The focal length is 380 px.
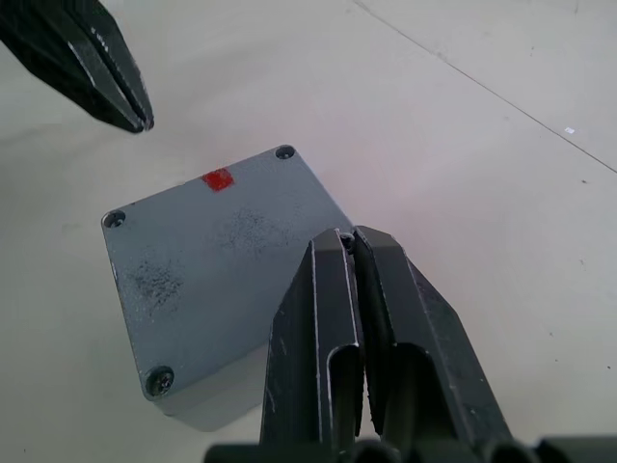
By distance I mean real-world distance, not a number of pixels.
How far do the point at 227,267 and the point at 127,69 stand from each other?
7.7 cm

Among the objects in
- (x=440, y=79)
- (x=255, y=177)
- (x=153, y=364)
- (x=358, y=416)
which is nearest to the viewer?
(x=358, y=416)

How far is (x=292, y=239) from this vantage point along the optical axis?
0.415 ft

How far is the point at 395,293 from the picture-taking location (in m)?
0.067

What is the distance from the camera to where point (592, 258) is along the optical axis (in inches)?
7.06

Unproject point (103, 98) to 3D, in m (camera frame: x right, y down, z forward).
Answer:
(-0.066, -0.042, 0.120)

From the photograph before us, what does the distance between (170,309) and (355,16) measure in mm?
330

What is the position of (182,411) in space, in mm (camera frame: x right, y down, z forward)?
(-38, 54, 112)

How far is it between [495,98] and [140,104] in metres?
0.235

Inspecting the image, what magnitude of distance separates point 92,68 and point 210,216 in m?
0.060

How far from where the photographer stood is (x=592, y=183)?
0.688ft

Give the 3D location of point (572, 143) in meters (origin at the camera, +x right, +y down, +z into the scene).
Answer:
(0.163, -0.054, 0.231)

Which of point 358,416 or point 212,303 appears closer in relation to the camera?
point 358,416

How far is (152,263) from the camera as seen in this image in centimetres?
12.3

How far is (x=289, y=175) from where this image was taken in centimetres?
14.4

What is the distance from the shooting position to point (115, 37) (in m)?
0.130

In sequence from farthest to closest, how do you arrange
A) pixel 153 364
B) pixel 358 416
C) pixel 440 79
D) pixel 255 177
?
pixel 440 79 > pixel 255 177 > pixel 153 364 > pixel 358 416

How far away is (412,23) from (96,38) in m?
0.292

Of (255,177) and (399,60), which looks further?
(399,60)

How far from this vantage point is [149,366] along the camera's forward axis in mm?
103

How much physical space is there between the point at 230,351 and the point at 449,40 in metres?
0.316

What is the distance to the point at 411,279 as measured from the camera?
7.1cm
